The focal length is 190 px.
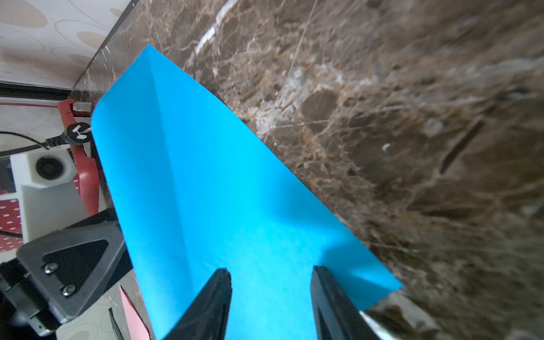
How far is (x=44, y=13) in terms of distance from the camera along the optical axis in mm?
255

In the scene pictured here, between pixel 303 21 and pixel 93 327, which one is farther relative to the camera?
pixel 93 327

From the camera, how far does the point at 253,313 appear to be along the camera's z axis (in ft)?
0.40

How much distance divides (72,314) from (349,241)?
0.18 meters

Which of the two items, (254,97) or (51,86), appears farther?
(51,86)

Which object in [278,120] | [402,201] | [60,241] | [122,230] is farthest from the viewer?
[122,230]

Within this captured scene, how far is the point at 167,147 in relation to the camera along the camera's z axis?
0.14 metres

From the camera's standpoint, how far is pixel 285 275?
0.347ft

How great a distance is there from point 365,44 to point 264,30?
0.05 metres

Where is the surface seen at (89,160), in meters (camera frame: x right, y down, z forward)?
(-0.328, -0.014, 0.344)

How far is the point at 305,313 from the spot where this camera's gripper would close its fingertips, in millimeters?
30

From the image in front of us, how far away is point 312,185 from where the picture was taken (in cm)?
9.3

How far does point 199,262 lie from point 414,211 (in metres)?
0.14

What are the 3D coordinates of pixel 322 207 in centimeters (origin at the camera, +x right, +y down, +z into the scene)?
(2.4, 1.7, 9.1)

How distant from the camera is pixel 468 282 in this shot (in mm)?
62

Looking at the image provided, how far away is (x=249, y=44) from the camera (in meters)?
0.10

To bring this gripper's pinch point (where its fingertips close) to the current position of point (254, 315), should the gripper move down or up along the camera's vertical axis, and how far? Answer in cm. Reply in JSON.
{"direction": "down", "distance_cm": 3.6}

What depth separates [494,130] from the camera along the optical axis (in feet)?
0.18

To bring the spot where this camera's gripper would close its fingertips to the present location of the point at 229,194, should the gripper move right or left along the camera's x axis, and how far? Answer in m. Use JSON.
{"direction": "left", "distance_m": 0.027}

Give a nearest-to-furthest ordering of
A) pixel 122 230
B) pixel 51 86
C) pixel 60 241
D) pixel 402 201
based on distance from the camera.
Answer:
pixel 402 201, pixel 60 241, pixel 122 230, pixel 51 86

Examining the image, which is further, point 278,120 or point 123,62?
point 123,62

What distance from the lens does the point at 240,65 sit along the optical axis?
0.362 feet

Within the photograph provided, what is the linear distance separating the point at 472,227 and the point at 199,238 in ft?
0.47

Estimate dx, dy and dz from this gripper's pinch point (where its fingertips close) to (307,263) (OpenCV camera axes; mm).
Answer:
(18, -6, 2)

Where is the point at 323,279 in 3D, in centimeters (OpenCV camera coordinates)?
(2.3, 4.5, 8.3)

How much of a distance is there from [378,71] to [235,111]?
0.259 ft

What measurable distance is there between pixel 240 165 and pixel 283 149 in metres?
0.03
